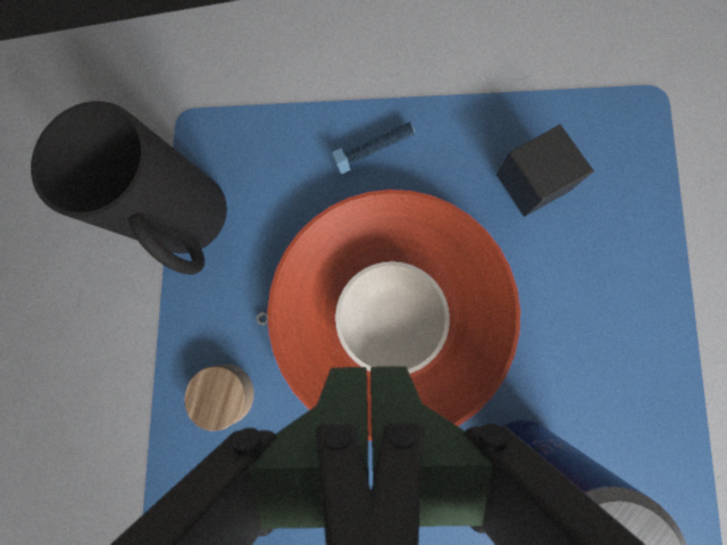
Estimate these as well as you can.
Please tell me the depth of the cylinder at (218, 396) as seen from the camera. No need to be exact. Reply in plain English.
I'd say 297 mm.
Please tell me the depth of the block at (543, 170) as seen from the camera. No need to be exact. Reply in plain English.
I'd say 276 mm.
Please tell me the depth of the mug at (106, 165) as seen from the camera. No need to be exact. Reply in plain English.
I'd say 289 mm.
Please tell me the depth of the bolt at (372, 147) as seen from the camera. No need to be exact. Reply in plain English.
I'd say 322 mm.
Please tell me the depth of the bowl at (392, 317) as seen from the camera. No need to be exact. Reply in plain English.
I'd say 305 mm.
